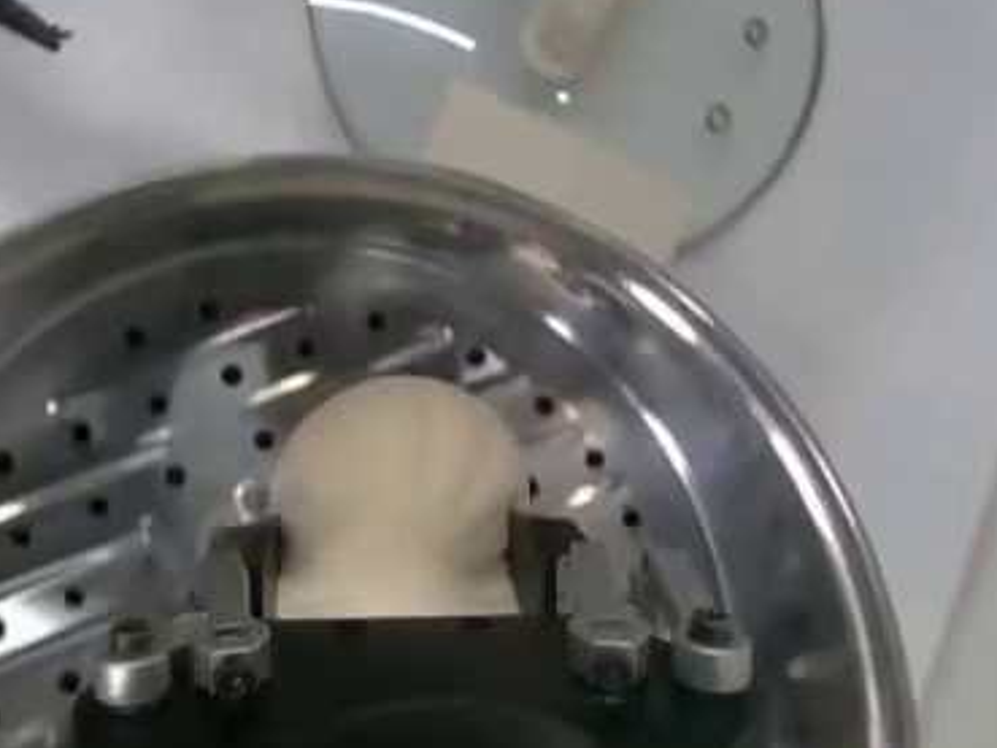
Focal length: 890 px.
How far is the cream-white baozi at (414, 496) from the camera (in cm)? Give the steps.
Actual size ≈ 6.7 cm
Edge pixels: (271, 496), (520, 496)
Apparent size = 520 - 271 = 249 px
Depth = focal length · actual size / apparent size = 890 · 6.7 / 249 = 23.9 cm
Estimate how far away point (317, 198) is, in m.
0.245
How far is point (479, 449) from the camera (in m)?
0.239
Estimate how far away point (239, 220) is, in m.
0.256
